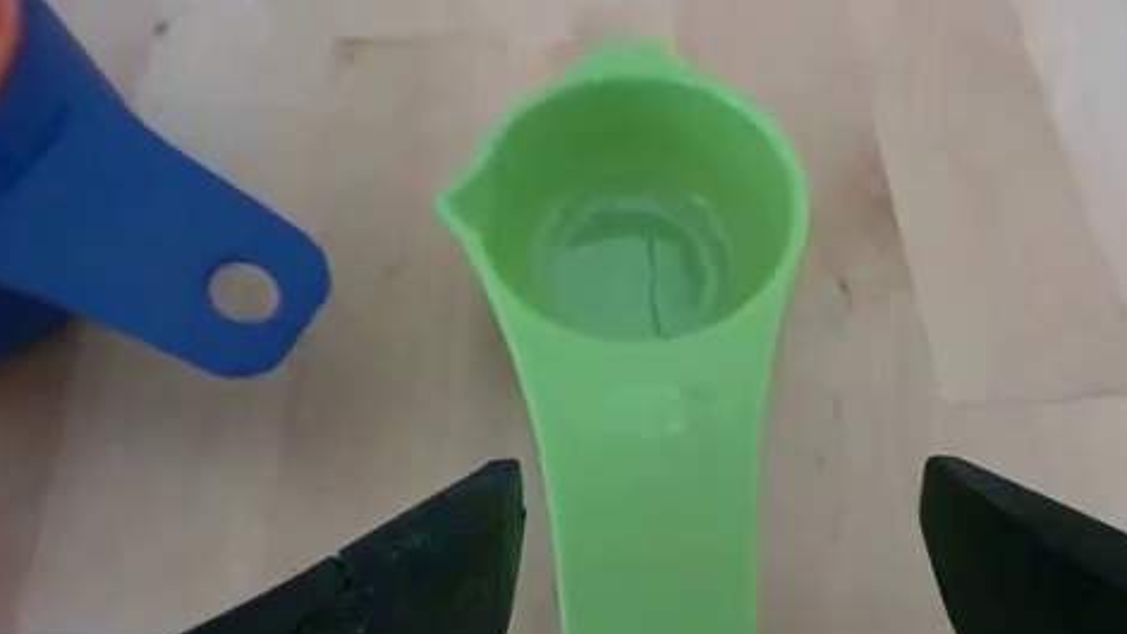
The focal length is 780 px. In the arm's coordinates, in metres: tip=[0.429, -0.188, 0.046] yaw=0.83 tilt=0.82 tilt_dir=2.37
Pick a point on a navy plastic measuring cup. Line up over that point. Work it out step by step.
Navy plastic measuring cup: at (63, 221)
Where the gripper would land: (704, 526)
Gap right in the image ≈ -0.104 m
Gap up in the image ≈ 0.043 m
Image right, in the arm's axes = (cos(yaw), sin(yaw)) = (cos(0.83), sin(0.83)) = (0.675, 0.738)
Image up, in the arm's axes = (-sin(yaw), cos(yaw)) = (-0.738, 0.675)
Move = gap right * image right + gap up * image up = -0.104 * (0.675, 0.738) + 0.043 * (-0.738, 0.675) = (-0.102, -0.048) m
Target = tip + move = (0.429, -0.188) + (-0.102, -0.048) = (0.327, -0.236) m
Distance to move = sqrt((-0.102)^2 + (-0.048)^2) = 0.113 m
Lined up before the move (within 0.02 m)? 0.113 >= 0.02, so no
